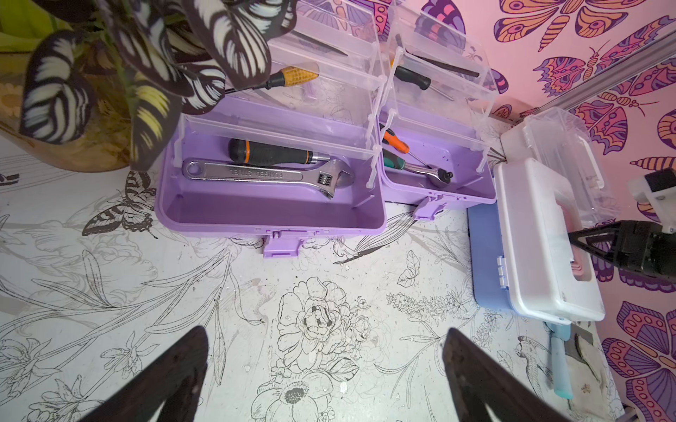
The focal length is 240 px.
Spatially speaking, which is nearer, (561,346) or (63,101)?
(63,101)

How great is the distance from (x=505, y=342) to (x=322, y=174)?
1.493ft

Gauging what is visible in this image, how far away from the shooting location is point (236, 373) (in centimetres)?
26.8

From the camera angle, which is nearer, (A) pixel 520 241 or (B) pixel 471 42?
(A) pixel 520 241

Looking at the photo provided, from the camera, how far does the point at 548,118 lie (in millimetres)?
565

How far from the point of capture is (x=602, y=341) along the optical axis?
1.940 feet

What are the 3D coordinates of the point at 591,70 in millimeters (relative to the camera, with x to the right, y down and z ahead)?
(640, -310, 571)

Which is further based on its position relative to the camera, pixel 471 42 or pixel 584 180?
pixel 584 180

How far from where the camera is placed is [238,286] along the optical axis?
29.4 centimetres

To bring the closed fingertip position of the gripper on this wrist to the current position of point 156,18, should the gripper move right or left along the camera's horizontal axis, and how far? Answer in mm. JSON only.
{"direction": "left", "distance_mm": 72}

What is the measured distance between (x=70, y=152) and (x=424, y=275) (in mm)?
488

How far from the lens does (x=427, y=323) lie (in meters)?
0.390

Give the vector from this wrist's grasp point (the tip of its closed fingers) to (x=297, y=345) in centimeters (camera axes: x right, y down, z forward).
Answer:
(-3.9, 11.5, 20.7)

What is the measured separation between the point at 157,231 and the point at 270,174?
0.500ft

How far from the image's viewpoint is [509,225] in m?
0.420

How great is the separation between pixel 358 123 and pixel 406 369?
1.177 feet

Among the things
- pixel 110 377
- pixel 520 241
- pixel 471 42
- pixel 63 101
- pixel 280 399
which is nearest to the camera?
pixel 63 101

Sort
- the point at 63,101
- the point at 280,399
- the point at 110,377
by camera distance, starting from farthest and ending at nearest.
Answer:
the point at 280,399
the point at 110,377
the point at 63,101

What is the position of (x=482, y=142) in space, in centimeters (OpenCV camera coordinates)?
(30.3, -11.7, 46.2)

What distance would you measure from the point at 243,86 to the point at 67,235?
0.276 meters

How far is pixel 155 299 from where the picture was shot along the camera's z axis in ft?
0.848

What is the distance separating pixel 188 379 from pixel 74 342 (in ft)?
0.815

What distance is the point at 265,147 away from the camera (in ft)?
1.057

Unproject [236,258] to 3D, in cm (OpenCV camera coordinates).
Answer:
(-11.7, 6.1, 30.2)

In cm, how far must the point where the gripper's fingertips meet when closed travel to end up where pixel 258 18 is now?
17.4

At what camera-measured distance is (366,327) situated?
1.135 ft

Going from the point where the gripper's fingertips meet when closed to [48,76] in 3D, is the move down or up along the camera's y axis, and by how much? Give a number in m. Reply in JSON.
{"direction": "up", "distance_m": 0.105}
